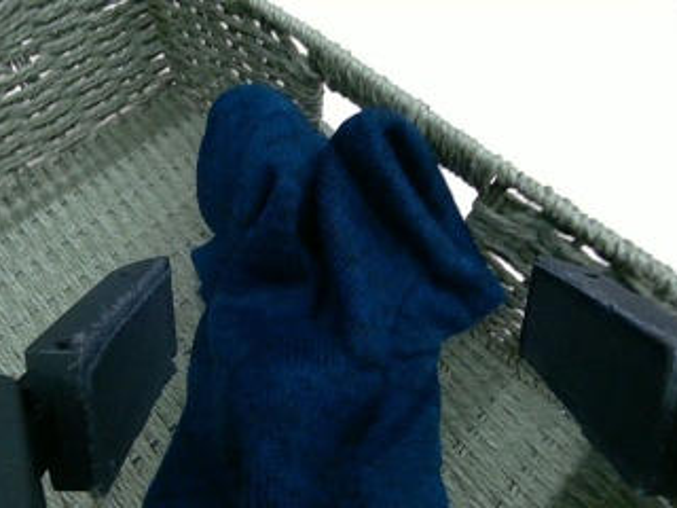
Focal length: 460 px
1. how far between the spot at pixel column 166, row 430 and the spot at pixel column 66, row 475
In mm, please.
Around 159 mm.
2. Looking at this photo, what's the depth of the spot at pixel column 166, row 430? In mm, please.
Around 209 mm.
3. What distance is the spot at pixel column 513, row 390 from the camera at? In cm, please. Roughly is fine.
Around 23 cm.
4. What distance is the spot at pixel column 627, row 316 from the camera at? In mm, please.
Around 73 mm.
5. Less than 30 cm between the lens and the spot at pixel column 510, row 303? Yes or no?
Yes.
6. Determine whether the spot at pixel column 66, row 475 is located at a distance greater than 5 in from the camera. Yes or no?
No.
